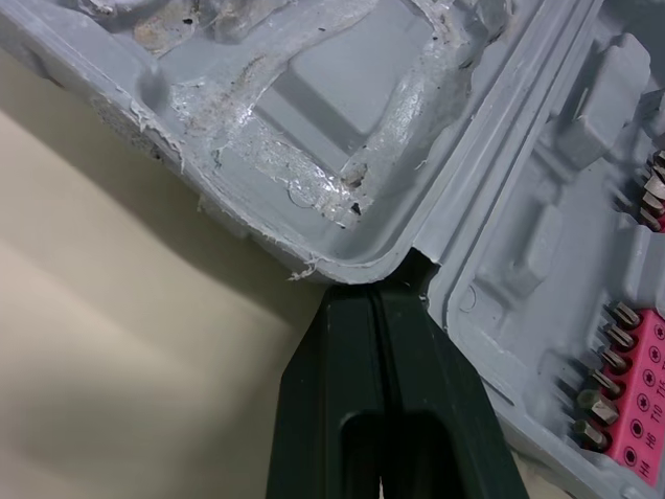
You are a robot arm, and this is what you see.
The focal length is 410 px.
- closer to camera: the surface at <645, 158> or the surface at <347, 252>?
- The surface at <347, 252>
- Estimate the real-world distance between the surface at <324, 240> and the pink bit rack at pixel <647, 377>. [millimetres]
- 100 mm
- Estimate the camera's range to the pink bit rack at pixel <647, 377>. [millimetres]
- 113 mm
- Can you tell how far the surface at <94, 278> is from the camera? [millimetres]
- 84 mm
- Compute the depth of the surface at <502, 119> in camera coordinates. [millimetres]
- 112 mm
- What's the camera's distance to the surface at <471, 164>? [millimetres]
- 104 mm
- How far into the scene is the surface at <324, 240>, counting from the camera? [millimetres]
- 97 mm
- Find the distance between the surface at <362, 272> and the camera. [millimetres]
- 83 mm
